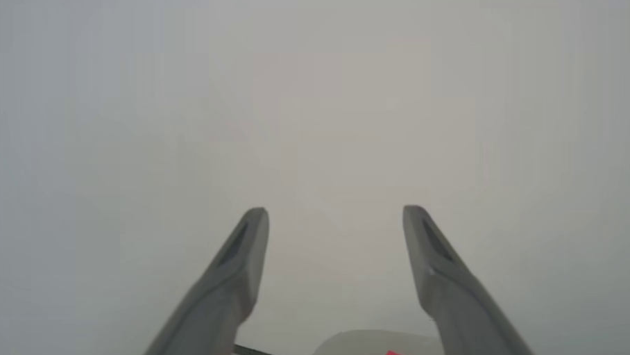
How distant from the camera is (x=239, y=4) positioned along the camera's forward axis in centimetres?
44.2

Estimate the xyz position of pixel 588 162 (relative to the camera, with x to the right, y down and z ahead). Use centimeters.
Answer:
(32.5, -1.7, 38.0)

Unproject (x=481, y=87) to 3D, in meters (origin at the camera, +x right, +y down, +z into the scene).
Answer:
(0.200, -0.108, 0.394)

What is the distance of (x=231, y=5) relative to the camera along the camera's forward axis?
1.461ft

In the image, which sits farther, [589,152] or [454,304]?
[589,152]

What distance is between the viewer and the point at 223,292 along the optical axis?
78 millimetres

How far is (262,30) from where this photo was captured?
446mm

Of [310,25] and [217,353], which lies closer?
[217,353]

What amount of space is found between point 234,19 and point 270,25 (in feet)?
0.169

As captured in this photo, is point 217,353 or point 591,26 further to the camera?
point 591,26

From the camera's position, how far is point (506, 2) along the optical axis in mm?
361

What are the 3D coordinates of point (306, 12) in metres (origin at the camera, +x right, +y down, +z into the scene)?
(-0.012, -0.210, 0.424)

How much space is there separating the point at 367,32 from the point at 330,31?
47 mm

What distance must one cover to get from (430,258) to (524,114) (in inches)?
15.23

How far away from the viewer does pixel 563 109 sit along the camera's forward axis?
1.219ft

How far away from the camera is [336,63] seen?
1.419 ft

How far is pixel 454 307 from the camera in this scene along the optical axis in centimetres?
7.2

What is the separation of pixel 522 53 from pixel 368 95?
18.7 cm

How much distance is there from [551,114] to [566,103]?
20 mm

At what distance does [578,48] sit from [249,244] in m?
0.436

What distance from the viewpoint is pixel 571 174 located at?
1.280 ft
